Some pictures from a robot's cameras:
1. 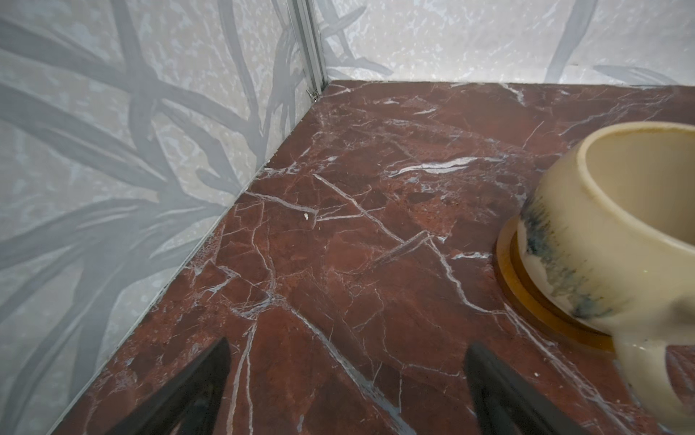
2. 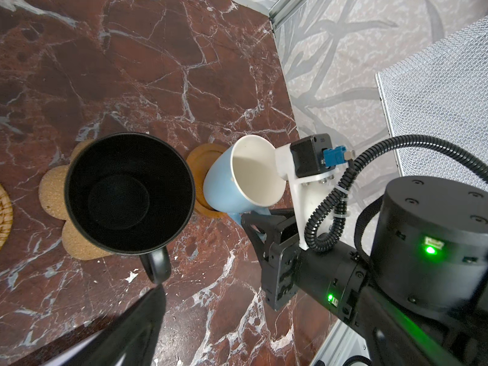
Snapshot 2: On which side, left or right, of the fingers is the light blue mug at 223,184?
Left.
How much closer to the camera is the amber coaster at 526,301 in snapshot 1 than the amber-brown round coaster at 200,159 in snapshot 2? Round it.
6 inches.
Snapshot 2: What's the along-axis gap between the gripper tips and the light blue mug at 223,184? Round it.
Around 6 inches.
